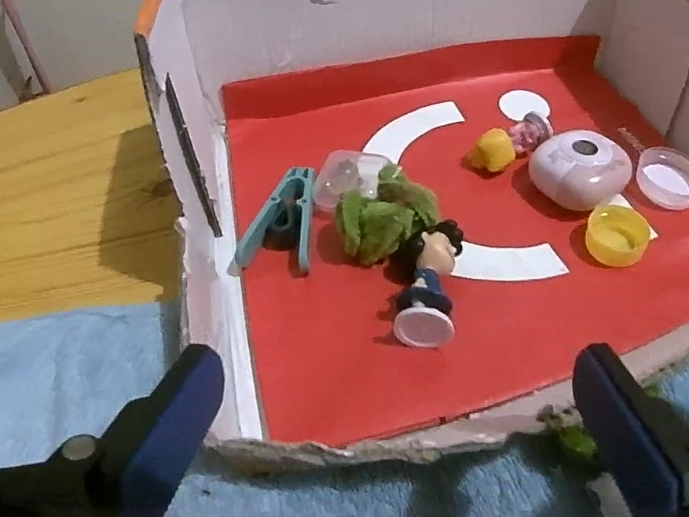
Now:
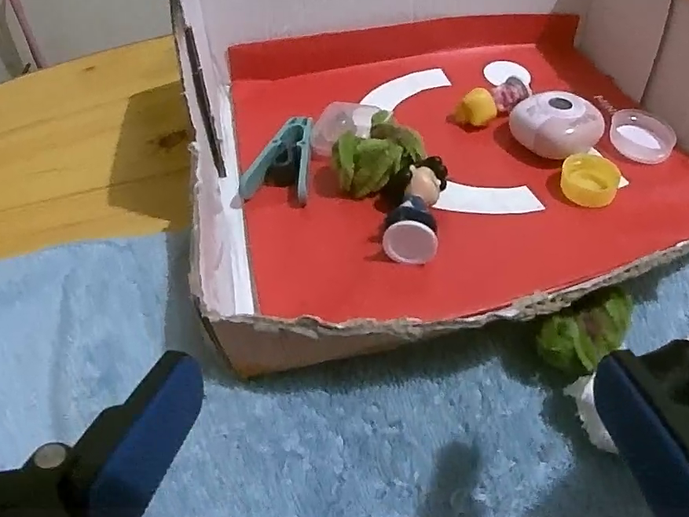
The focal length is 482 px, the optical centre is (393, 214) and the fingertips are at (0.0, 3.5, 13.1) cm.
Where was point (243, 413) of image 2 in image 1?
[250, 511]
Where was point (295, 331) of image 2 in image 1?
[298, 458]
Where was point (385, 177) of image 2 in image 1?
[394, 244]
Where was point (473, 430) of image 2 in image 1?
out of view
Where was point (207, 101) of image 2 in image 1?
[195, 161]
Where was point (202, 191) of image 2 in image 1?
[191, 280]
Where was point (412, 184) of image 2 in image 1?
[424, 255]
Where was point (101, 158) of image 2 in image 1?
[92, 207]
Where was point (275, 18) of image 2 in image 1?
[272, 49]
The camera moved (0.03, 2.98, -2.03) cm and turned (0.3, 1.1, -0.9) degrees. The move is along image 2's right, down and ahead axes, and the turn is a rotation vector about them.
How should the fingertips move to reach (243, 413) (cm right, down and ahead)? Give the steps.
In image 1: (250, 511)
Lens distortion: too large to triangulate
Depth ≈ 15.4 cm
Right of the camera ≈ -5.3 cm
Down from the camera ≈ 7.0 cm
From the fingertips = (right, down, depth) − fingertips = (-5.3, 7.0, 15.4) − (0.0, 3.5, 13.1) = (-5.3, 3.5, 2.3) cm
Would the fingertips close on that exact spot? no
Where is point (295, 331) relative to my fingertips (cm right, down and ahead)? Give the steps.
In image 1: (298, 458)
Lens distortion: too large to triangulate
Depth ≈ 13.2 cm
Right of the camera ≈ -2.8 cm
Down from the camera ≈ 3.3 cm
From the fingertips = (right, down, depth) − fingertips = (-2.8, 3.3, 13.2) − (0.0, 3.5, 13.1) = (-2.8, -0.2, 0.1) cm
Would the fingertips close on that exact spot? maybe
